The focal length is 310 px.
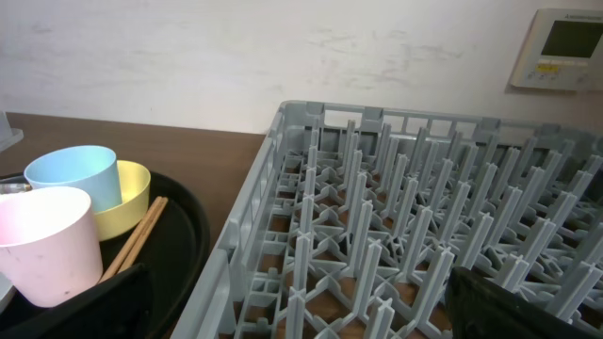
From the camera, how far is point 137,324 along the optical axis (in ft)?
0.283

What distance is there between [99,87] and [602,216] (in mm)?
879

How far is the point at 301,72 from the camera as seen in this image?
0.574 m

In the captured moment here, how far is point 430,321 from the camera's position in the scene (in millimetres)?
272

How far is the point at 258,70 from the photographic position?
580 millimetres

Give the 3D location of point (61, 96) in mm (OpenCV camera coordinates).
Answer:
(-498, -151, 636)

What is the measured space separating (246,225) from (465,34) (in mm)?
507

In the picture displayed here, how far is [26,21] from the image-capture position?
571mm

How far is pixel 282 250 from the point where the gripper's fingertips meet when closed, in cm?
23.4

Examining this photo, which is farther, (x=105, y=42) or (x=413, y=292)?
(x=105, y=42)

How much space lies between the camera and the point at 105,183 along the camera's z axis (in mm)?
314

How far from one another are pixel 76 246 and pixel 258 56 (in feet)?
1.421

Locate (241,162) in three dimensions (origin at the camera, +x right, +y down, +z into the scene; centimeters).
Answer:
(-9.9, -1.0, 53.1)

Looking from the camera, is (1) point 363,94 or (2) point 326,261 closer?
(2) point 326,261

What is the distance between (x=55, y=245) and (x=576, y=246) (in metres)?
0.551

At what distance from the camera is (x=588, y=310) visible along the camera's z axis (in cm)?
29.5

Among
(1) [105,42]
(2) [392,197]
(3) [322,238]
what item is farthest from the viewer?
(1) [105,42]

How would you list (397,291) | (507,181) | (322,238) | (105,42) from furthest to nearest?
(105,42), (507,181), (322,238), (397,291)

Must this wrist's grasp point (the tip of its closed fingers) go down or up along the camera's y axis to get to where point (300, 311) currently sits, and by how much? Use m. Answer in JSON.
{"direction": "down", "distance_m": 0.067}

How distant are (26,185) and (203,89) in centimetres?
32.7

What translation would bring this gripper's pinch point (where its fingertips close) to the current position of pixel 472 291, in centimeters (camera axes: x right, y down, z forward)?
(4.6, -0.2, -1.4)

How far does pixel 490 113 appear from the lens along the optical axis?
0.581m

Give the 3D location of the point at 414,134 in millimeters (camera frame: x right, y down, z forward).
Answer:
(192, -57, 510)

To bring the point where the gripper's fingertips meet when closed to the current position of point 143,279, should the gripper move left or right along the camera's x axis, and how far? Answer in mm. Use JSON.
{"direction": "left", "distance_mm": 46}

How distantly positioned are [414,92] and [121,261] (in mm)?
535

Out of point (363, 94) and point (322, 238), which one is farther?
point (363, 94)

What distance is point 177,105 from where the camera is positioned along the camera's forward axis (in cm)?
62.6
